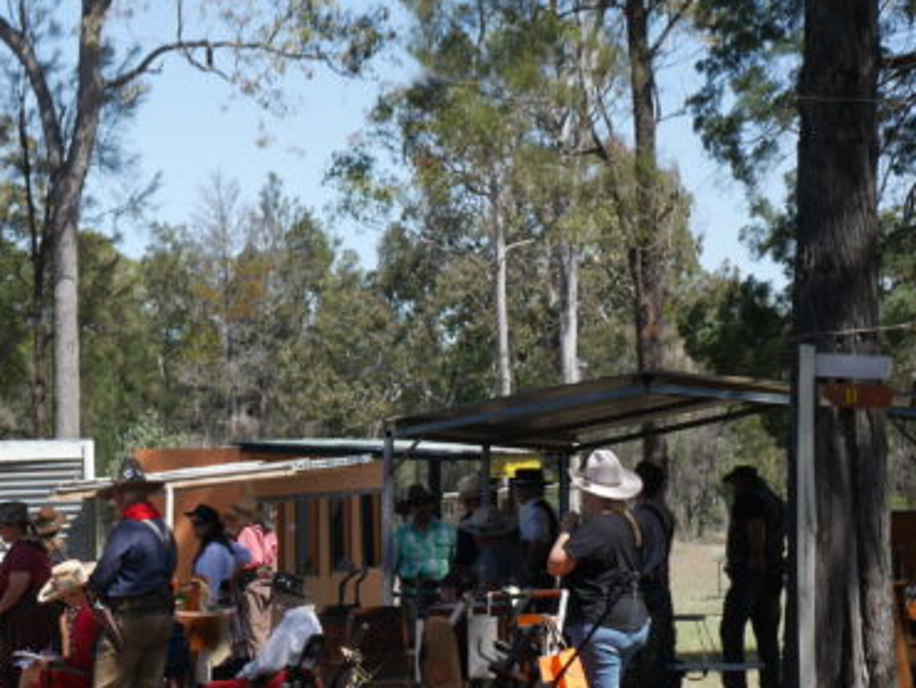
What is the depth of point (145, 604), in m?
19.742
